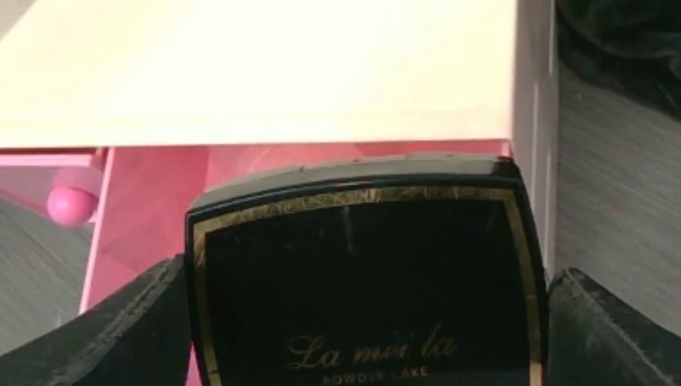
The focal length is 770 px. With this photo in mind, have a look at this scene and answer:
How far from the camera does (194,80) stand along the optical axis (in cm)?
28.2

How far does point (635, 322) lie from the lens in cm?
10.6

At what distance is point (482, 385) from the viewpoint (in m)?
0.141

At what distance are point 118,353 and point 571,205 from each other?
1.316ft

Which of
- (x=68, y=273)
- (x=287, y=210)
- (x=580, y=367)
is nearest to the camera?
(x=580, y=367)

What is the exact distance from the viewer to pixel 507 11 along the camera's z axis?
25.0 centimetres

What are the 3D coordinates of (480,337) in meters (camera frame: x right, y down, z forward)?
(0.026, 0.026, 0.138)

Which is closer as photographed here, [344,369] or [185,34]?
[344,369]

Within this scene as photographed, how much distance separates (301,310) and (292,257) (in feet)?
0.034

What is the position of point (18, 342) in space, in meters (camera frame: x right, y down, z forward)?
(-0.226, 0.106, 0.556)

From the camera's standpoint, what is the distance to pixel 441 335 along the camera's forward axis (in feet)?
0.456

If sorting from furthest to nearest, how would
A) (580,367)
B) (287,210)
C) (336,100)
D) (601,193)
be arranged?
(601,193) → (336,100) → (287,210) → (580,367)

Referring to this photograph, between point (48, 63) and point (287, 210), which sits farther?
point (48, 63)

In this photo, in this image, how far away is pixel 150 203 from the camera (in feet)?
1.004

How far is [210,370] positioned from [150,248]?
0.167m

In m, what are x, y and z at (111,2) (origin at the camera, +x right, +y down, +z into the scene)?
(-0.090, -0.075, 0.309)

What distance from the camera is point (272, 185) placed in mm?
137

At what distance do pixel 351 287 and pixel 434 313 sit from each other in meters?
0.016

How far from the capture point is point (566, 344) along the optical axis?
0.120 metres

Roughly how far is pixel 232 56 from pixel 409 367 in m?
0.170

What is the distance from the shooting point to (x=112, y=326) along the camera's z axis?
0.350 feet

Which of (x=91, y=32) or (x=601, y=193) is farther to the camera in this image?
(x=601, y=193)

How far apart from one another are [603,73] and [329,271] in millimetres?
378
